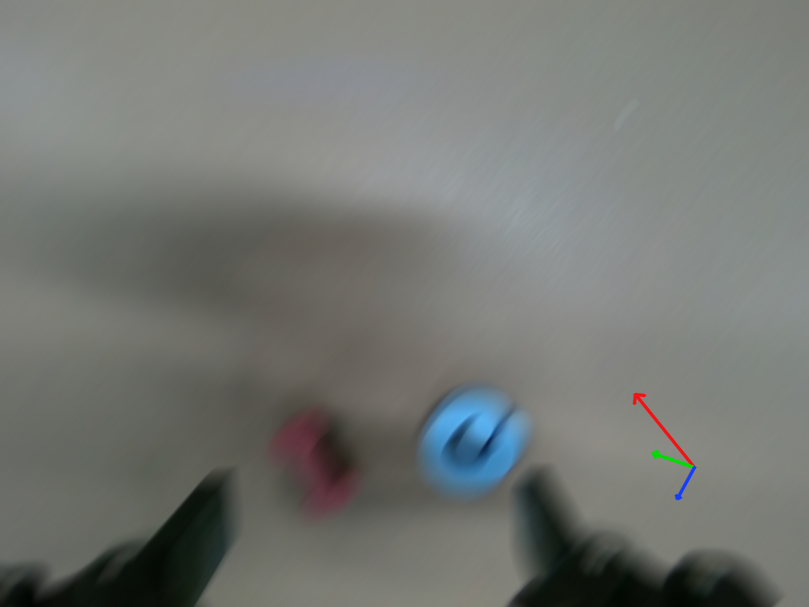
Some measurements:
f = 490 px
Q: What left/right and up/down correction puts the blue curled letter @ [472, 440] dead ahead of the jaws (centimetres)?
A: 3.2 cm right and 1.5 cm up.
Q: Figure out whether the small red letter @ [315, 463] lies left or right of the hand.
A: Left.
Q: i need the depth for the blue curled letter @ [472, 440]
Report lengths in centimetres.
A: 16.3 cm.
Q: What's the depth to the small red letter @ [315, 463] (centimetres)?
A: 16.2 cm.
